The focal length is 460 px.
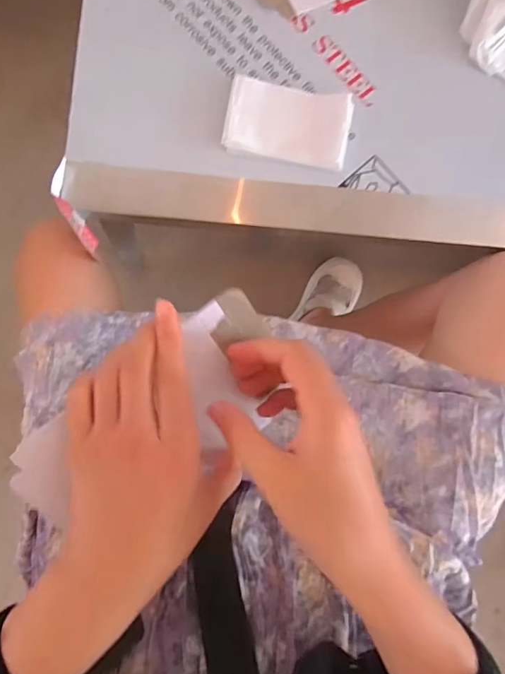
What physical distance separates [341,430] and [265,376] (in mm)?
81

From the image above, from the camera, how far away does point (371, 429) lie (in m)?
0.427

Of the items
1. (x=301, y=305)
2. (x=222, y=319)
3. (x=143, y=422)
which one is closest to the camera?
(x=143, y=422)

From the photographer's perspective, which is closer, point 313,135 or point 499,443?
point 499,443

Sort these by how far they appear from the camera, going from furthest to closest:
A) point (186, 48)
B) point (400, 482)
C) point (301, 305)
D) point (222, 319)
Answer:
point (301, 305), point (186, 48), point (400, 482), point (222, 319)

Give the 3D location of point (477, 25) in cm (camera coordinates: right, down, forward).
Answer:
(25.3, -35.2, 50.8)

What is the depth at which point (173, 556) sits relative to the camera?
0.839 feet

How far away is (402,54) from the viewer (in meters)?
0.530

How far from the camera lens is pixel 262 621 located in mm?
315

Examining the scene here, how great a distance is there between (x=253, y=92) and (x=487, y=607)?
106.5 cm

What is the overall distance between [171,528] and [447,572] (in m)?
0.252

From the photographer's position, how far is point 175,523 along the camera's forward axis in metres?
0.254

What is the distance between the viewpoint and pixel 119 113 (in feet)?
1.533

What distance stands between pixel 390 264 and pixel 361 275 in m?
0.061

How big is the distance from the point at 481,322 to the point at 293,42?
375 millimetres

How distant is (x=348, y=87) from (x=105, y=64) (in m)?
0.271

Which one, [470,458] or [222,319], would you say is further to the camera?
[470,458]

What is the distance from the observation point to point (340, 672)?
10.67 inches

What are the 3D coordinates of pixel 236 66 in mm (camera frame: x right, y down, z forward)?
(-17, -302, 488)

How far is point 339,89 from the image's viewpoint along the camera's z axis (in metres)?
0.506

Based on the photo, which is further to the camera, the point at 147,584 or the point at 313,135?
the point at 313,135

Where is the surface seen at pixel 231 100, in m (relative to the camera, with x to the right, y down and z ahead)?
(-0.023, -0.255, 0.474)

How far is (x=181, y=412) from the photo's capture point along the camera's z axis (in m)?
0.255
